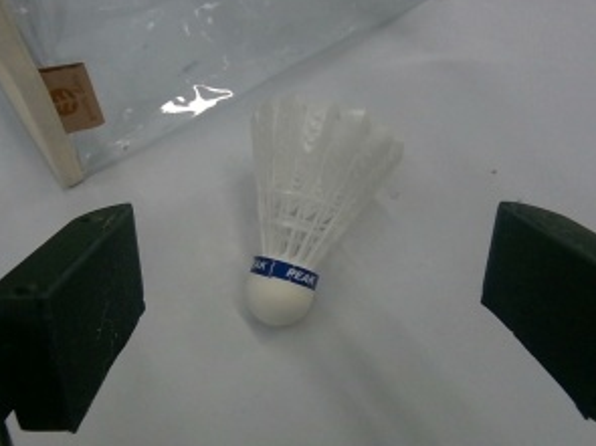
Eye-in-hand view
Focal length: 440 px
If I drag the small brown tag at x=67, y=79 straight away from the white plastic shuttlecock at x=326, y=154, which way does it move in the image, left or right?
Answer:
left
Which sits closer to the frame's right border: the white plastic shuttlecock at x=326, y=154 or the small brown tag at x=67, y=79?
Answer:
the white plastic shuttlecock
